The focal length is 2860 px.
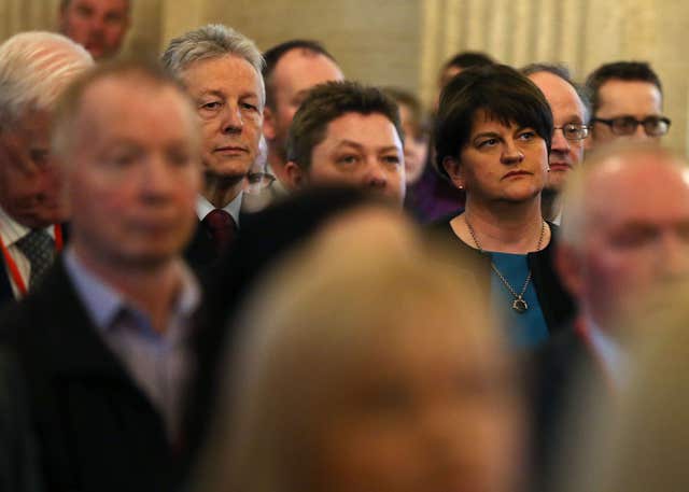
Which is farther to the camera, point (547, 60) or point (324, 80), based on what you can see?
point (547, 60)

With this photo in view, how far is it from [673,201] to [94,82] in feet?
3.61

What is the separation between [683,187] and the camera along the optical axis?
5.16m

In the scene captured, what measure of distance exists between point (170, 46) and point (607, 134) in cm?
301

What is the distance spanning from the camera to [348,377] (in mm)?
2416

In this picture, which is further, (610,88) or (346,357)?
(610,88)

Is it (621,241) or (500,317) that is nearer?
(621,241)

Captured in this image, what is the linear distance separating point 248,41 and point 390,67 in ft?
27.2

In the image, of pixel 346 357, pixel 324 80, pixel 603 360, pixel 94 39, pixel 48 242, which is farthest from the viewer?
pixel 94 39

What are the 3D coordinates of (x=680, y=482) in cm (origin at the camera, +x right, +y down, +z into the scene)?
(30, 21, 258)

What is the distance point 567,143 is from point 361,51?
722 centimetres

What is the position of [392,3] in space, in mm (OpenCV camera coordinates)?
(284, -1438, 16987)

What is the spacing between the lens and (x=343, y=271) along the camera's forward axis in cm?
250

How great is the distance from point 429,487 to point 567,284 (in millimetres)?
2957

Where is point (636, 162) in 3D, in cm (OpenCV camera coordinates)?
(53, -15, 517)

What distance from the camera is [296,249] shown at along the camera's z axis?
127 inches

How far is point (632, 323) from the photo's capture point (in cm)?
341

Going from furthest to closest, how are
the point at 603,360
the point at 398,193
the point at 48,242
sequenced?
the point at 398,193 → the point at 48,242 → the point at 603,360

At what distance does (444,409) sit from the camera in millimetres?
2476

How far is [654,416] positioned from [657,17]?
13.2 metres

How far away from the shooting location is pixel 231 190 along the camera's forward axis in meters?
7.93

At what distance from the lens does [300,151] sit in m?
8.24

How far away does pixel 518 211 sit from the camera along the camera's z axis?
811 cm
